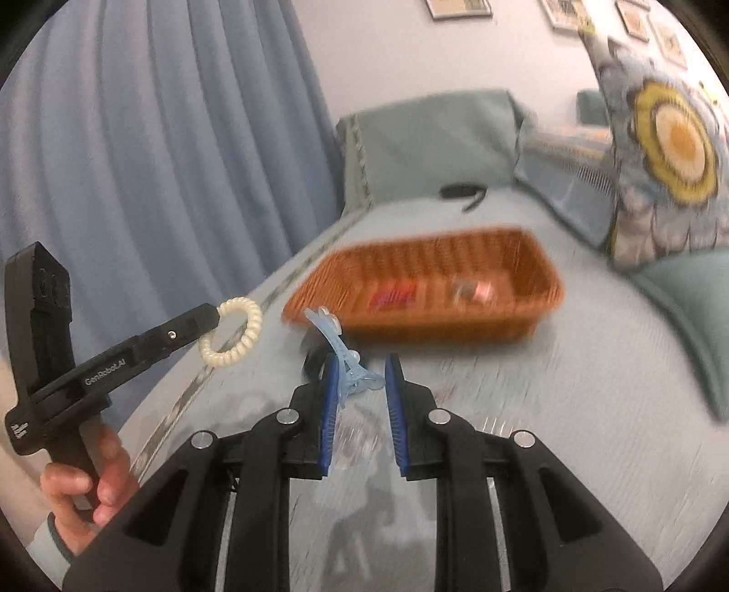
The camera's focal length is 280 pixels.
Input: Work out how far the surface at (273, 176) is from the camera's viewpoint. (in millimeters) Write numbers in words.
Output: Eight hundred twenty-nine millimetres.
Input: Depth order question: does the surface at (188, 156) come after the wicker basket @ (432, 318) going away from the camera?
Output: Yep.
